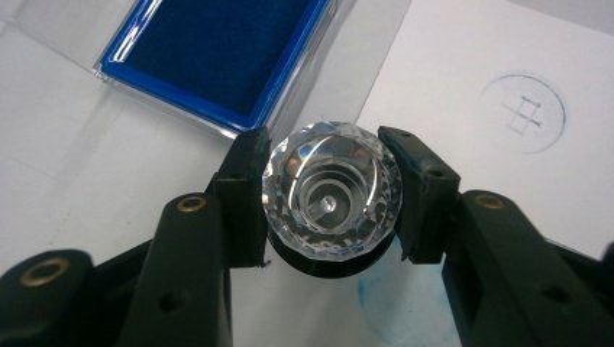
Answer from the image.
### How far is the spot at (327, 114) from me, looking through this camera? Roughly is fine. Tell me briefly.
In camera coordinates, the spot at (327, 114) has a depth of 6 inches.

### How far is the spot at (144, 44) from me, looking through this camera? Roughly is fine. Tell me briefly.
In camera coordinates, the spot at (144, 44) has a depth of 6 inches.

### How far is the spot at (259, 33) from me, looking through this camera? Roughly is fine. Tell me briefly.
In camera coordinates, the spot at (259, 33) has a depth of 6 inches.

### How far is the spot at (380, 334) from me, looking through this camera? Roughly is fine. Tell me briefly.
In camera coordinates, the spot at (380, 334) has a depth of 5 inches.

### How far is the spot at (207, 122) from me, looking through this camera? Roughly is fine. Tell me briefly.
In camera coordinates, the spot at (207, 122) has a depth of 5 inches.

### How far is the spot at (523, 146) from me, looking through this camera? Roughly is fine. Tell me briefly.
In camera coordinates, the spot at (523, 146) has a depth of 6 inches.

